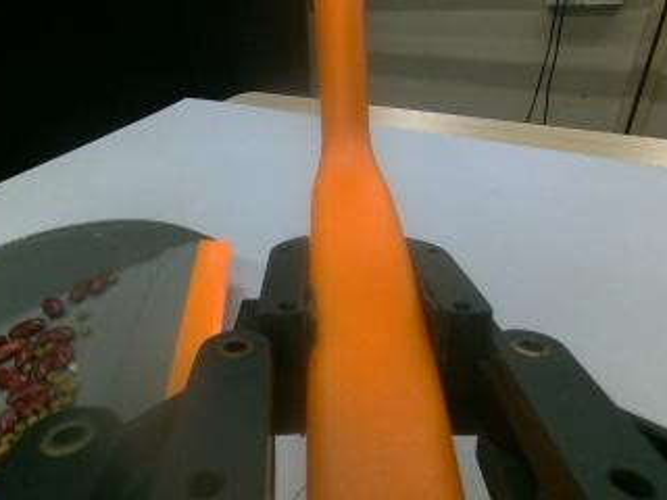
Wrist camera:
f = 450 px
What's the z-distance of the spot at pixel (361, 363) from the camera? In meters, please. 0.077 meters
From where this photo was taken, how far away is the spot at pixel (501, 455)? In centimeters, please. 6.9 centimeters
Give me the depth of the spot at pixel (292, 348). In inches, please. 3.1 inches
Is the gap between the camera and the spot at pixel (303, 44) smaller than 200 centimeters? yes
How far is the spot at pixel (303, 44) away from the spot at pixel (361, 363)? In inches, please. 50.6 inches
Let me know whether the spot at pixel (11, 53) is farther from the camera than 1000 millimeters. no
